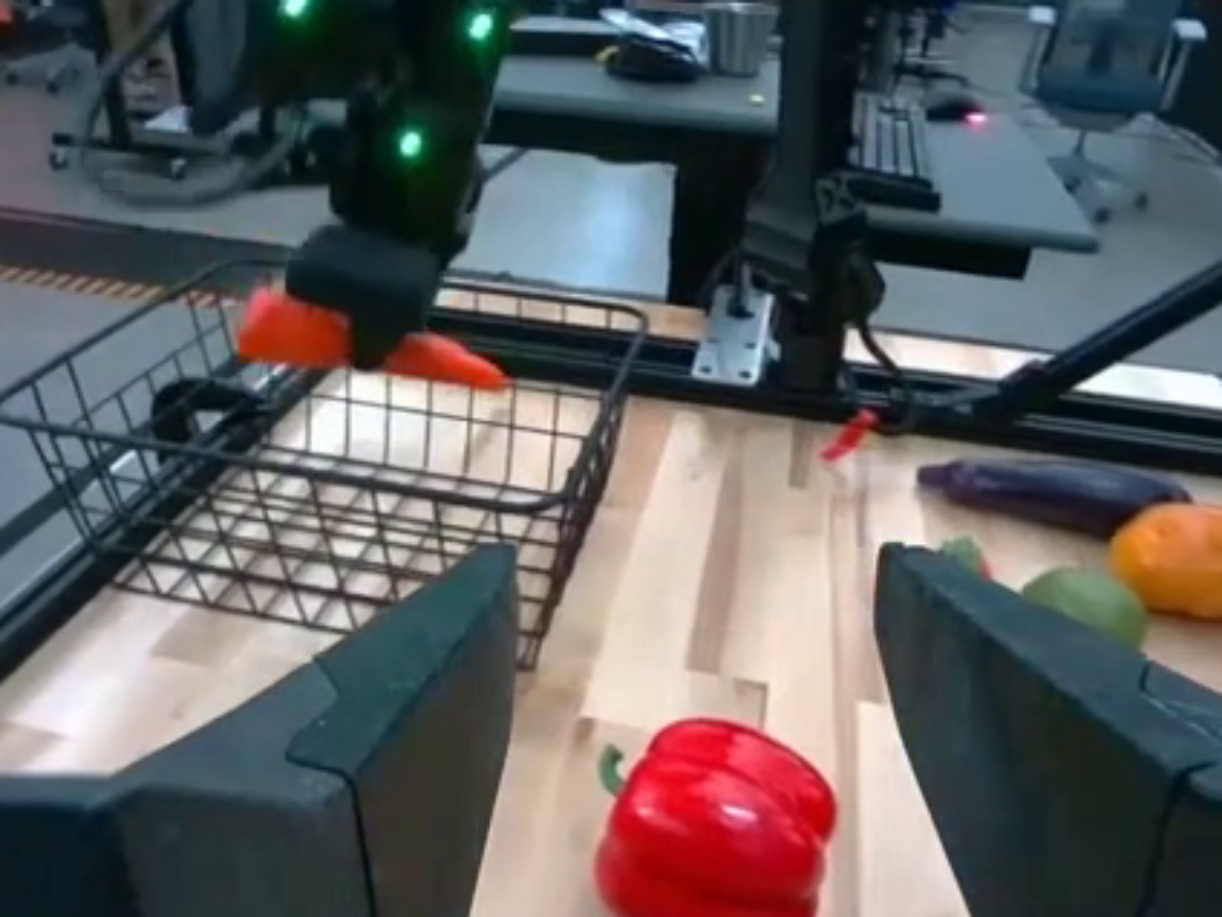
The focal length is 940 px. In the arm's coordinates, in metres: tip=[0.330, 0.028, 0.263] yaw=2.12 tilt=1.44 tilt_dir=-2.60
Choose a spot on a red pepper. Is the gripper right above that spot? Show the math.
Red pepper: pixel (727, 808)
Where the gripper would land: below the picture
Gap right in the picture ≈ 0.040 m
Gap up in the picture ≈ 0.137 m
Picture right, in the arm's axes = (cos(yaw), sin(yaw)) = (cos(2.12), sin(2.12)) = (-0.522, 0.853)
Picture up, in the arm's axes = (-sin(yaw), cos(yaw)) = (-0.853, -0.522)
Move = gap right × picture right + gap up × picture up = 0.040 × (-0.522, 0.853) + 0.137 × (-0.853, -0.522) = (-0.138, -0.037) m
Goal = tip + move = (0.330, 0.028) + (-0.138, -0.037) = (0.192, -0.009) m
Length of the move = √((-0.138)² + (-0.037)²) = 0.143 m
Lined up (within 0.02 m)? 0.143 ≥ 0.02, so no
